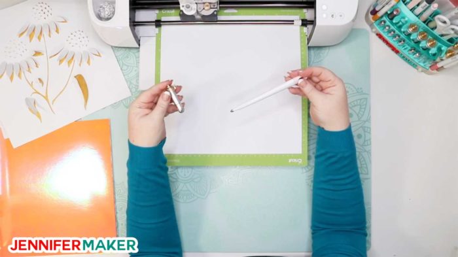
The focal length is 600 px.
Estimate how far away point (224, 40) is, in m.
1.309
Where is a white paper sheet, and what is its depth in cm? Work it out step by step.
Position in the image: (231, 85)
Endpoints: (177, 26), (287, 153)
Size in the image = sqrt((287 - 177)^2 + (153 - 26)^2) = 168 px
Real size: about 36.6 cm
Distance = focal length * real size / size in the image = 600 * 36.6 / 168 = 130.7 cm
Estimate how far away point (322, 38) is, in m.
1.296
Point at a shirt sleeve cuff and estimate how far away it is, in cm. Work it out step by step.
Position in the image: (335, 140)
Endpoints: (317, 138), (354, 140)
Size in the image = sqrt((354 - 317)^2 + (140 - 138)^2) = 37 px
Real size: about 7.6 cm
Distance = focal length * real size / size in the image = 600 * 7.6 / 37 = 123.2 cm
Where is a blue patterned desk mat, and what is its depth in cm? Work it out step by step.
Position in the image: (250, 188)
Endpoints: (119, 227), (368, 121)
Size in the image = sqrt((368 - 119)^2 + (227 - 121)^2) = 271 px
Real size: about 59.5 cm
Distance = focal length * real size / size in the image = 600 * 59.5 / 271 = 131.7 cm
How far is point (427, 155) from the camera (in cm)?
133.0
